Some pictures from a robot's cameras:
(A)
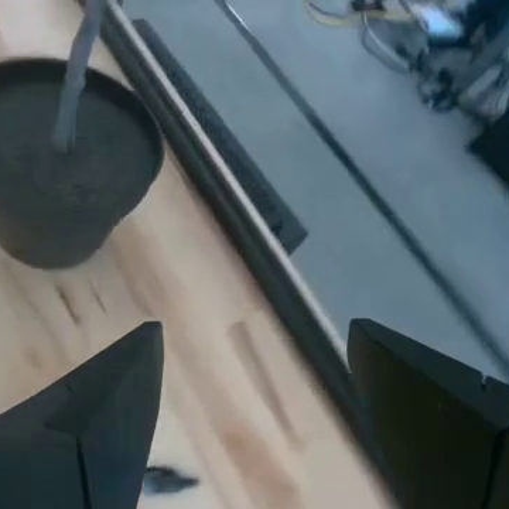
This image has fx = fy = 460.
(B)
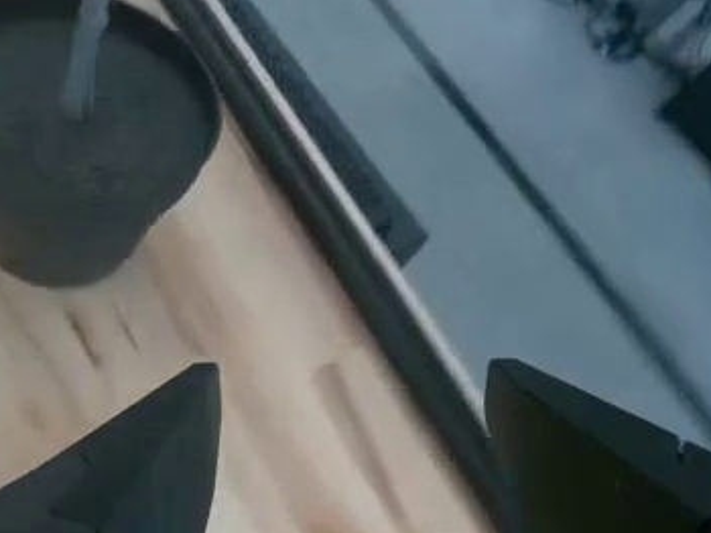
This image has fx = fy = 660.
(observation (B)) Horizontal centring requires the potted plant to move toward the right.
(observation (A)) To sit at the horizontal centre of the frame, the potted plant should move right.
